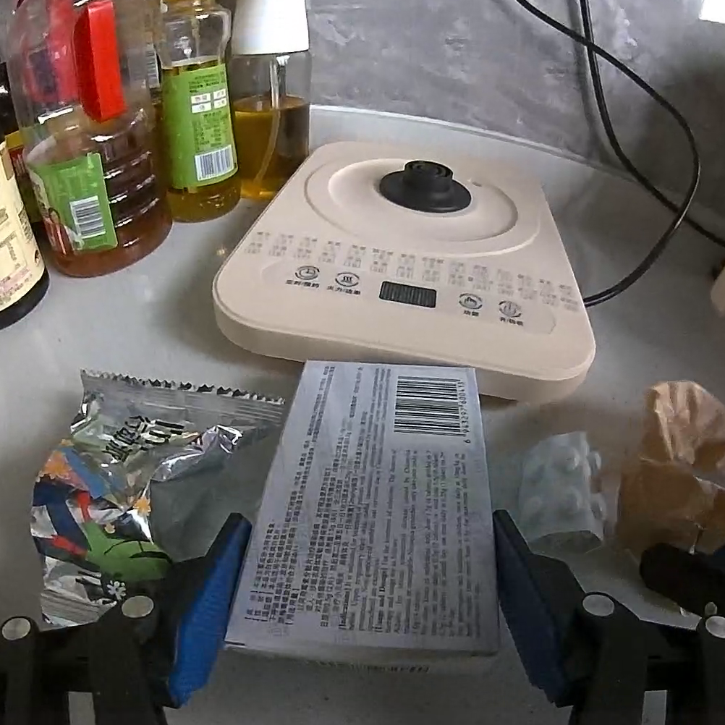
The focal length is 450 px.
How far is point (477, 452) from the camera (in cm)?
13.0
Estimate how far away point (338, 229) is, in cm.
21.5
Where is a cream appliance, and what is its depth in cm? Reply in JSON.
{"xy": [384, 255], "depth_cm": 20.3}
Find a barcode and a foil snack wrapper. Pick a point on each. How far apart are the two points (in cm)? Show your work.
Barcode: at (428, 404), depth ~ 14.5 cm
Foil snack wrapper: at (155, 463), depth ~ 11.8 cm
Gap across the image ~ 8.3 cm
Depth gap = 14.5 - 11.8 = 2.7 cm
Total distance = sqrt(gap across the image**2 + depth gap**2) = sqrt(8.3**2 + 2.7**2) = 8.7 cm
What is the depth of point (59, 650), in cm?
6.3
